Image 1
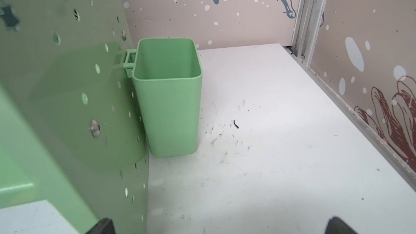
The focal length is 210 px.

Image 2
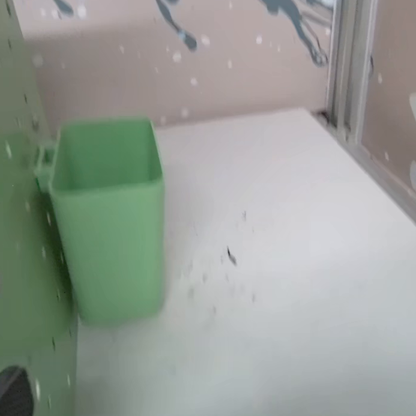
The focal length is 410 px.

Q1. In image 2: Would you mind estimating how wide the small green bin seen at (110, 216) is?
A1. 56 millimeters

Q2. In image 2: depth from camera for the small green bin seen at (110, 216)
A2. 215 millimeters

